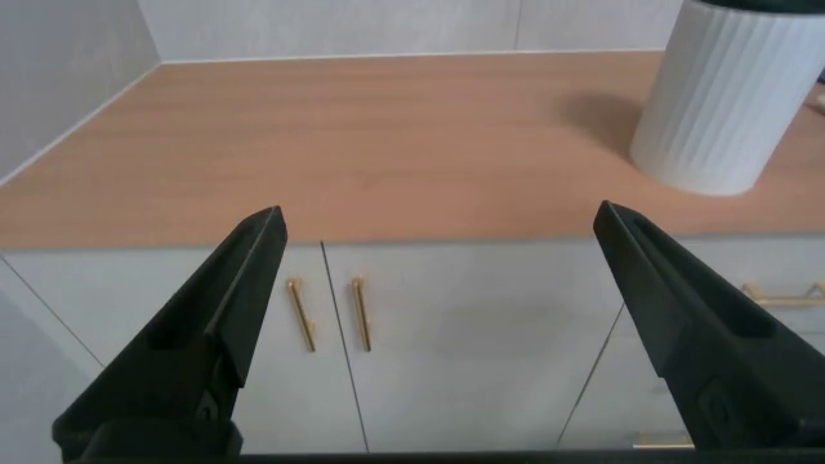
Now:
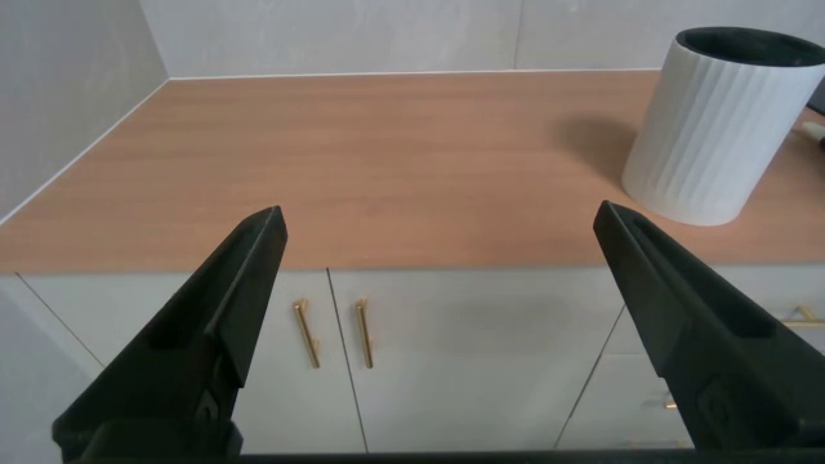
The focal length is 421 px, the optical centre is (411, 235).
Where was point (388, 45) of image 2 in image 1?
[386, 26]
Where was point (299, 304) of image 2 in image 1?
[293, 282]
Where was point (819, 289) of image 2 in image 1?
out of view
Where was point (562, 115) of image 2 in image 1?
[566, 93]
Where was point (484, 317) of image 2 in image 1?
[487, 297]
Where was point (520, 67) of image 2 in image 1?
[521, 49]
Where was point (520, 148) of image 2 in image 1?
[522, 124]
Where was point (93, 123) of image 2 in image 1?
[80, 102]
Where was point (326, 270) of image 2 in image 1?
[321, 244]
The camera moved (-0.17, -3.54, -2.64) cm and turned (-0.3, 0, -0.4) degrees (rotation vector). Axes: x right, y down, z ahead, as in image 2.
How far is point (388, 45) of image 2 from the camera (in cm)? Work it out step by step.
In image 1: (386, 26)
Lens distortion: small
Without the rotation = (386, 26) rotated by (0.3, 0, 0.4) degrees = (387, 23)
Shift in y = 23 - 45 = -22 px
Pixels from centre = 23 - 235 = -212 px
Depth = (focal length · move down - pixels from centre · move ahead) / shift = (421 · (-3.54) - (-212) · (-2.64)) / (-22) = (-1490.34 - 559.68) / (-22) = -2050.02 / (-22) = 93.2 cm
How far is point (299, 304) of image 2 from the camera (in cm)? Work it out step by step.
In image 1: (293, 282)
Lens distortion: small
Without the rotation = (293, 282) rotated by (0.3, 0, 0.4) degrees = (293, 279)
Shift in y = 279 - 304 = -25 px
Pixels from centre = 279 - 235 = 44 px
Depth = (focal length · move down - pixels from centre · move ahead) / shift = (421 · (-3.54) - 44 · (-2.64)) / (-25) = (-1490.34 - (-116.16)) / (-25) = -1374.18 / (-25) = 55.0 cm
